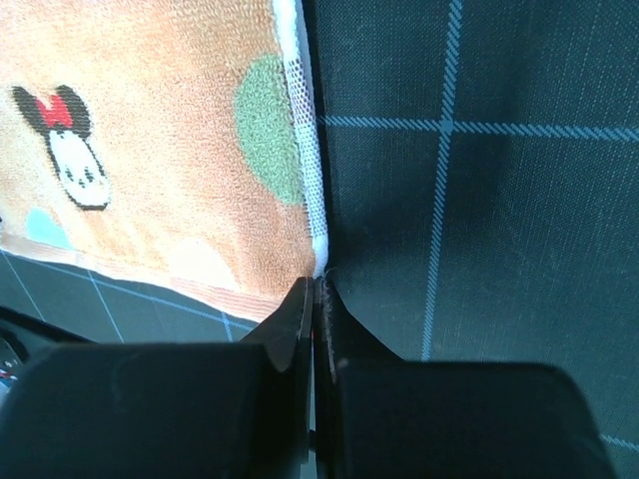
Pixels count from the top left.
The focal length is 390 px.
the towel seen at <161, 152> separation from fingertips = 82 millimeters
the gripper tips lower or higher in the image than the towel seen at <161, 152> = lower
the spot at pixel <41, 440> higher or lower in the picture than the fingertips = lower
